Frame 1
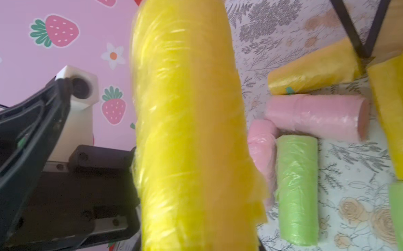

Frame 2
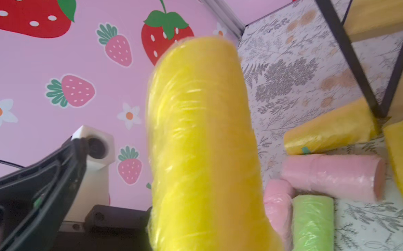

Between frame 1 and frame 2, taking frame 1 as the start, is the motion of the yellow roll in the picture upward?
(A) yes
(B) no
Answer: (B)
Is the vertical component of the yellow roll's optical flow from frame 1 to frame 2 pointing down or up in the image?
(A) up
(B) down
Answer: (B)
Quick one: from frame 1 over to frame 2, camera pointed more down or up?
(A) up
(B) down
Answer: (A)
